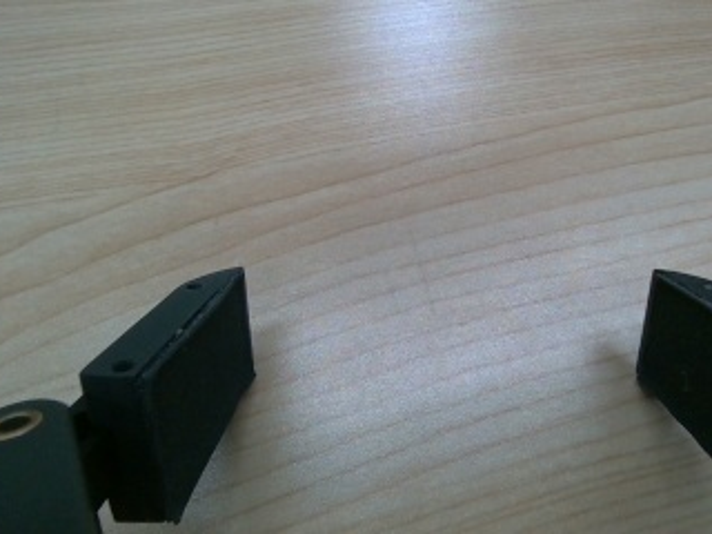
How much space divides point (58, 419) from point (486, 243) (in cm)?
8.8

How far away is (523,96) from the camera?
135 mm

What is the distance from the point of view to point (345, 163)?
0.13 metres

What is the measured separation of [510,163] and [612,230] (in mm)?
31

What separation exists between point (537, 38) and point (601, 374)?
0.11 metres

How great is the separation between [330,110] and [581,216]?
0.07 meters

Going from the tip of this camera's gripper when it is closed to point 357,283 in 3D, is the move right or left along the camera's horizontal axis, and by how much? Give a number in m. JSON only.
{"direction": "left", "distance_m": 0.020}

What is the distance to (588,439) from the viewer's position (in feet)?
0.30

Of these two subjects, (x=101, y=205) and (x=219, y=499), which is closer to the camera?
(x=219, y=499)

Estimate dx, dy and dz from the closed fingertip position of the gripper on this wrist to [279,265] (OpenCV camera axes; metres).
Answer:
(-0.038, -0.008, 0.003)

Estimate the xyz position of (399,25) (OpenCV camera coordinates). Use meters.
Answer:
(0.014, -0.077, 0.153)

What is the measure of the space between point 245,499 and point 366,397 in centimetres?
2.9

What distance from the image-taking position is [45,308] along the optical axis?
0.12 m

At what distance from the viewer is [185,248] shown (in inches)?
4.72

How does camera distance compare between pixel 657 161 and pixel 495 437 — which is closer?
pixel 495 437

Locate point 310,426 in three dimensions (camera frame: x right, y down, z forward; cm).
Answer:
(-0.9, 3.2, 9.8)

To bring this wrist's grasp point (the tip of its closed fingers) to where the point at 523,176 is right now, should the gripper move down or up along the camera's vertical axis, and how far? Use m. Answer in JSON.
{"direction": "up", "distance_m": 0.031}

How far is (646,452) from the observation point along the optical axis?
3.49 inches

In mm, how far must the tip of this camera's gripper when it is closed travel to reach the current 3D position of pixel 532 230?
28

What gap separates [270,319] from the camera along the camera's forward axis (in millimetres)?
109

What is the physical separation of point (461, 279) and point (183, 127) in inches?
3.44

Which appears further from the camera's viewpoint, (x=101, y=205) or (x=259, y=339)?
(x=101, y=205)

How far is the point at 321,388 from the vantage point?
10.1 centimetres

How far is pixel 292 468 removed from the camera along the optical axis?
94 mm

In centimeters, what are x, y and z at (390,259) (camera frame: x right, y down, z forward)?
(0.8, -0.2, 11.4)
